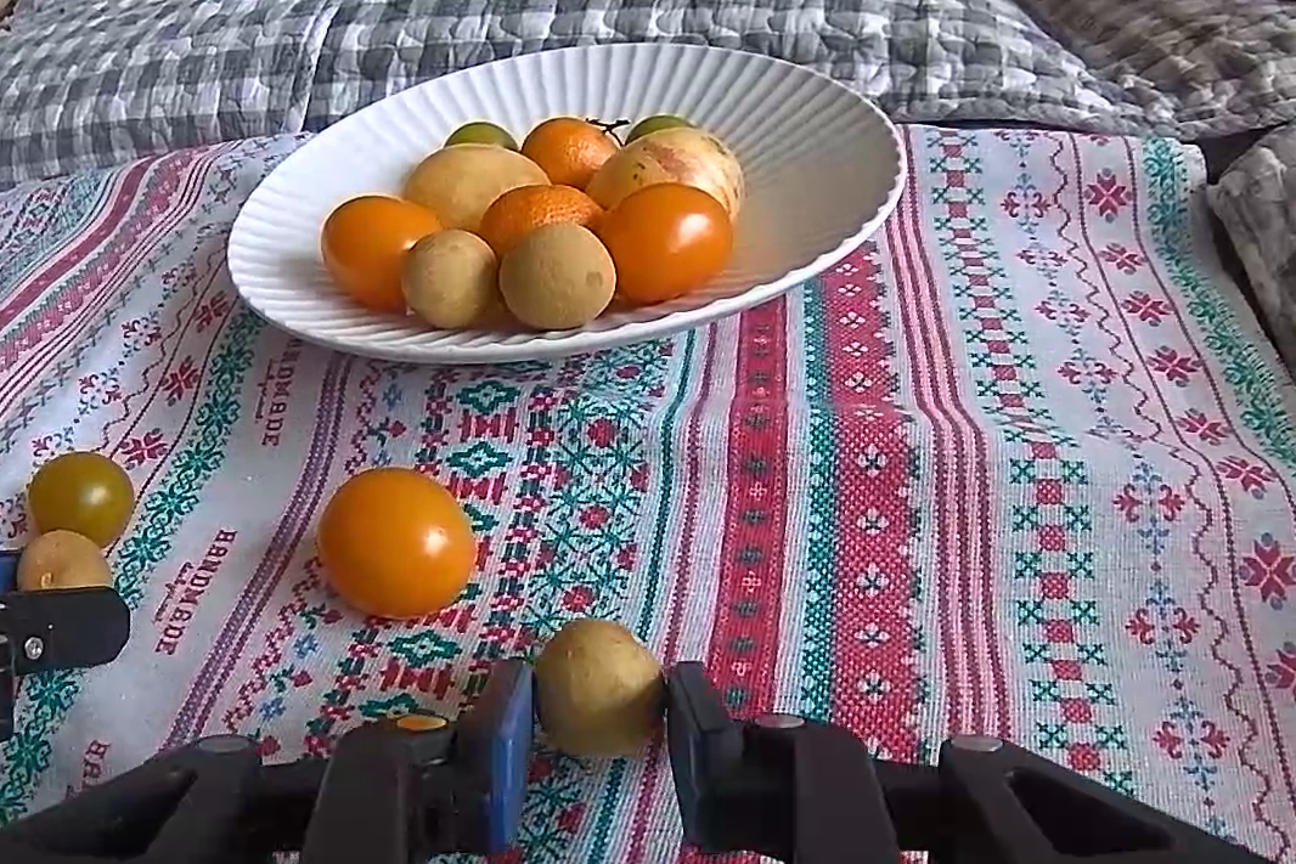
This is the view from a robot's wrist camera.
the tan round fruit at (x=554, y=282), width The real width of the tan round fruit at (x=554, y=282) is roughly 2.7 cm.
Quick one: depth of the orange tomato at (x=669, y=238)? Relative to the camera, the orange tomato at (x=669, y=238) sits at a depth of 22.2 cm.
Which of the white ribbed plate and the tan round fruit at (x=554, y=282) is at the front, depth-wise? In the comparison between the white ribbed plate and the tan round fruit at (x=554, y=282), the closer to the camera is the tan round fruit.
